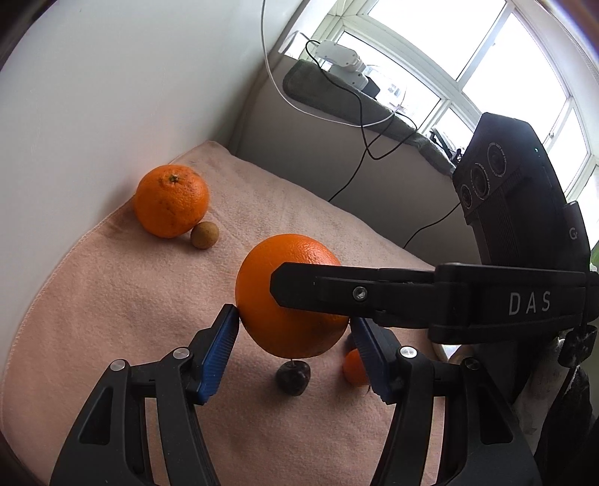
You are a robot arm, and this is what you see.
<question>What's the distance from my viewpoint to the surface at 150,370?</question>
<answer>About 6.4 cm</answer>
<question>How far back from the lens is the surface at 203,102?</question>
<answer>About 23.9 cm</answer>
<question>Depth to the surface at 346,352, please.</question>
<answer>About 19.9 cm</answer>
